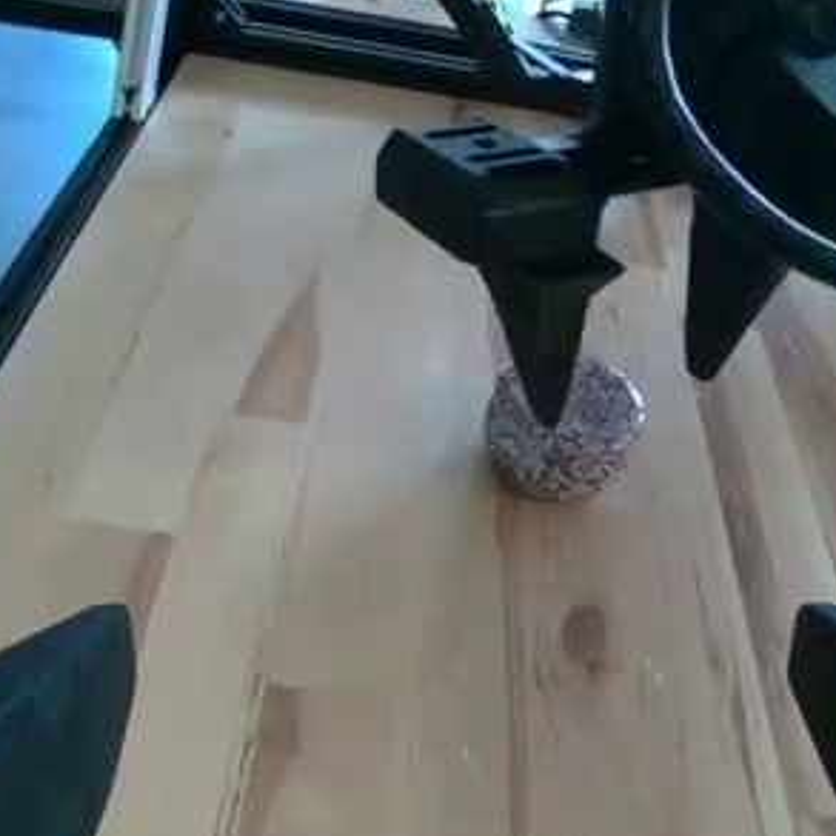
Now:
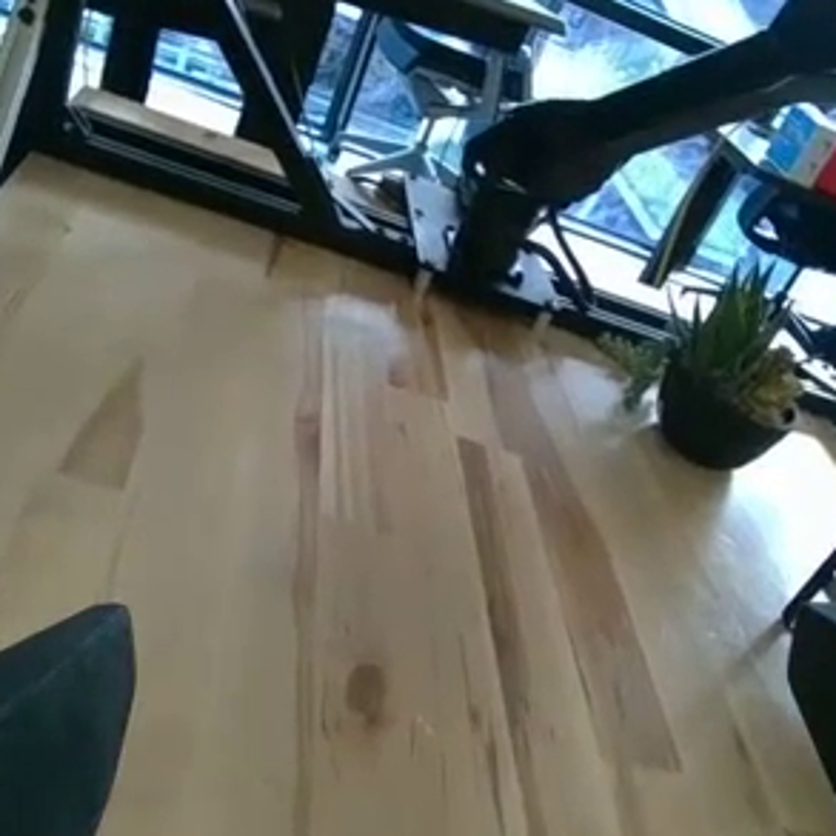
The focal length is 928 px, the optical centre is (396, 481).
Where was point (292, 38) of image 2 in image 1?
out of view
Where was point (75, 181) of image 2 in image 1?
[237, 78]
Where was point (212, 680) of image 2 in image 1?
[410, 636]
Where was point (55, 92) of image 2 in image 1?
out of view
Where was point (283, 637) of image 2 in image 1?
[487, 579]
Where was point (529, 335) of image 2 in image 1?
hidden
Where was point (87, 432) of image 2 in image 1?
[262, 363]
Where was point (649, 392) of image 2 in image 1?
out of view
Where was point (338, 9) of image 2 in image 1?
out of view
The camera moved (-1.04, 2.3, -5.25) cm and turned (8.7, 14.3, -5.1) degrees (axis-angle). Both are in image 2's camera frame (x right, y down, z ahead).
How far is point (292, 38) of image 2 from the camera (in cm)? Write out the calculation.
Same point in image 1: out of view, so can't triangulate
Depth ≈ 112.2 cm
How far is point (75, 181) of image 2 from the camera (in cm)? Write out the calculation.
Same point in image 1: (237, 78)
Lens distortion: small
With the camera's turn undone = (237, 78) rotated by (-8.7, -14.3, 5.1) degrees = (31, 192)
Disparity in x = 31 - 75 = -44 px
Pixels from centre = 31 - 396 = -365 px
Depth = (focal length * move right - pixels from centre * move ahead) / disparity = (928 * (-1.04) - (-365) * (-5.25)) / (-44) = (-965.12 - 1916.25) / (-44) = -2881.37 / (-44) = 65.5 cm
